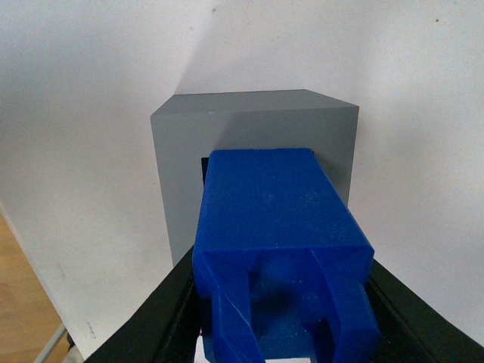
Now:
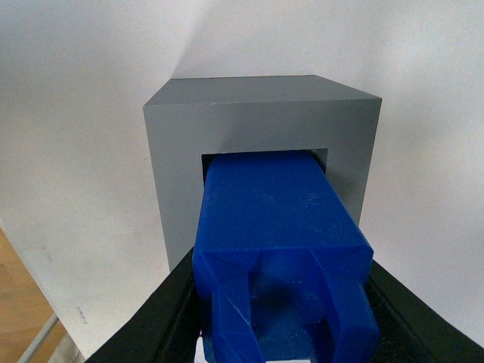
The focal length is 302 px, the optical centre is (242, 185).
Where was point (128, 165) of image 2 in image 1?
[139, 188]
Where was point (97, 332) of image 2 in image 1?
hidden
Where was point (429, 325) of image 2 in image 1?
on the gripper
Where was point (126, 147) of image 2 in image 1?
[137, 172]
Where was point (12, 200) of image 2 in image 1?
[31, 221]
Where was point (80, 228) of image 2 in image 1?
[93, 247]
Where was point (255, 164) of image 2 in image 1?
moved
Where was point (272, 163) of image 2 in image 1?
moved
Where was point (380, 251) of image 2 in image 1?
hidden
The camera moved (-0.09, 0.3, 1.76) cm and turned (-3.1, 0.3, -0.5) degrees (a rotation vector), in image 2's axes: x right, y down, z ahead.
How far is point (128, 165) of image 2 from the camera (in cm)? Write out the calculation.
Match in image 1: (139, 188)
Lens distortion: small
Corrected for the turn = (139, 188) rotated by (3.1, -0.3, 0.5) degrees = (137, 171)
Shift in x = 137 − 128 = 9 px, too small to triangulate
Estimated depth ≈ 19.4 cm
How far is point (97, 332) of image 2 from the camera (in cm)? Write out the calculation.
Match in image 1: hidden, so can't triangulate
Estimated depth ≈ 25.9 cm
